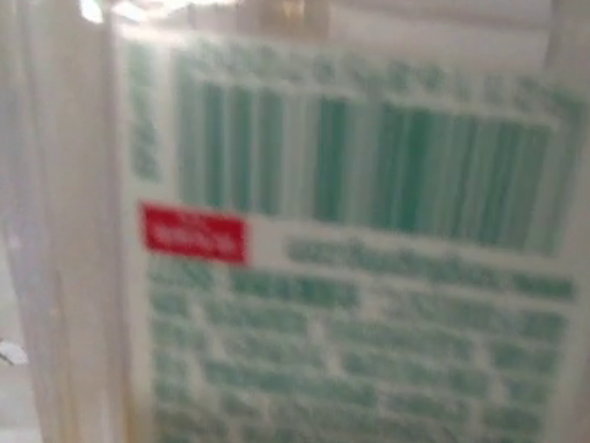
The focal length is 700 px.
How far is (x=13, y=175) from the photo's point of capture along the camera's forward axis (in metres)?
0.112

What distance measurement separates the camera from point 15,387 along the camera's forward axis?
136 mm

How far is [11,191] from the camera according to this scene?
11.4 centimetres

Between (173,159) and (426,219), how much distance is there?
20 mm

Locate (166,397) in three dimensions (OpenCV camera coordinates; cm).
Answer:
(-1.1, 1.5, 6.1)

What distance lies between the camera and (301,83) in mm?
53

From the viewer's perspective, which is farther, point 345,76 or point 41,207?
point 41,207

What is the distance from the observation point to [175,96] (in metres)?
0.054

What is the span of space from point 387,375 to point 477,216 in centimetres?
1.5

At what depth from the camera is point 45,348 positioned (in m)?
0.129

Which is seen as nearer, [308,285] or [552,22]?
[308,285]

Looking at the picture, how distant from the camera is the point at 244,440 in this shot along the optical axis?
61 millimetres

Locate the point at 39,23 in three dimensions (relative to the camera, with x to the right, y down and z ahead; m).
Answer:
(-0.034, -0.027, 0.097)

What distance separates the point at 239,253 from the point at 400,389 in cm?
1.7

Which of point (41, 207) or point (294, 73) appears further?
point (41, 207)

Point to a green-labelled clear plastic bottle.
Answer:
(350, 332)

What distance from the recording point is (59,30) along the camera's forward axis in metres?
0.097

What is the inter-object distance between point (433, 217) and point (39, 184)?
0.075 m
